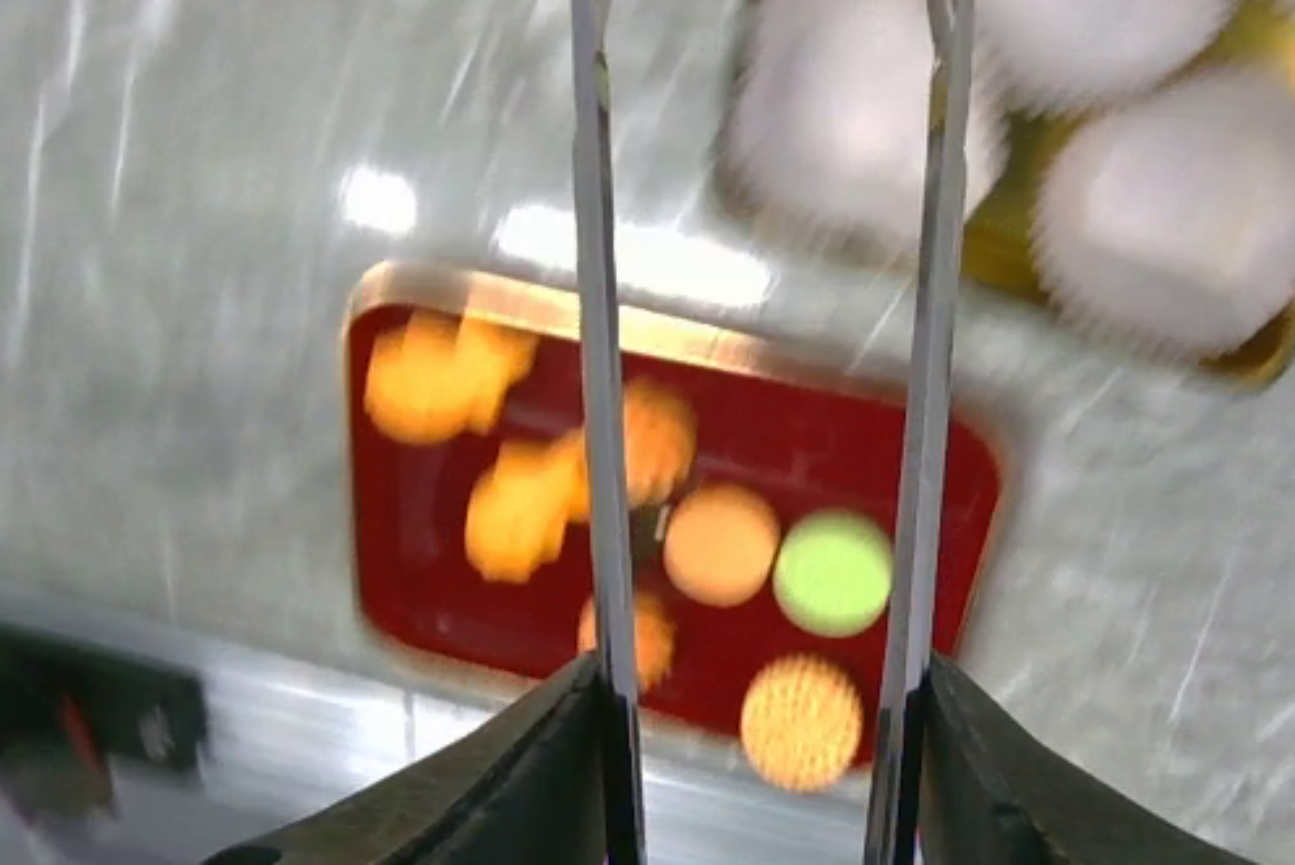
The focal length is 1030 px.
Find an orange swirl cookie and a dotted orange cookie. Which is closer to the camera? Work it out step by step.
Orange swirl cookie: pixel (442, 377), depth ≈ 36.4 cm
Dotted orange cookie: pixel (800, 712), depth ≈ 40.8 cm
Compare the depths: 36.4 < 40.8
Closer to the camera: orange swirl cookie
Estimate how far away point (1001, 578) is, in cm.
38.8
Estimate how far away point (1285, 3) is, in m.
0.265
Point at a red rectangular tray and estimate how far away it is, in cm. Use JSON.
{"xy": [813, 442], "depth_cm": 36.8}
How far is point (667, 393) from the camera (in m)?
0.366
